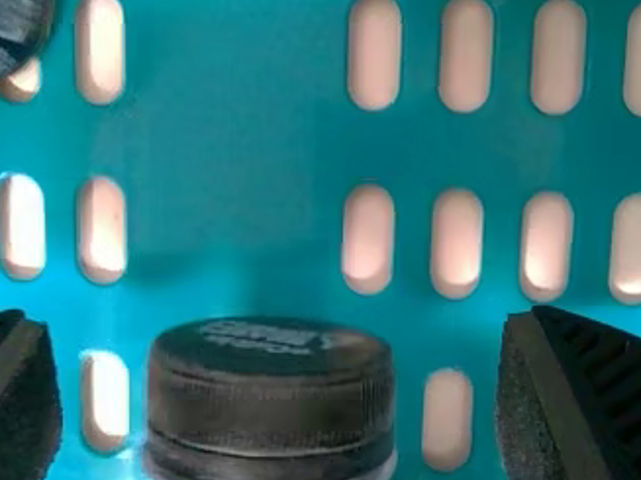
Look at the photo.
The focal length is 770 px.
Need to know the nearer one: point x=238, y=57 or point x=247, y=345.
point x=247, y=345
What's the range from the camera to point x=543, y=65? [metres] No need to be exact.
0.15 meters
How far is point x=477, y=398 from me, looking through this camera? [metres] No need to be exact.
0.16 meters
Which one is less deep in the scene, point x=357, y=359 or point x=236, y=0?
point x=357, y=359
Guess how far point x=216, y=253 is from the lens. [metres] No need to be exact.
0.16 meters
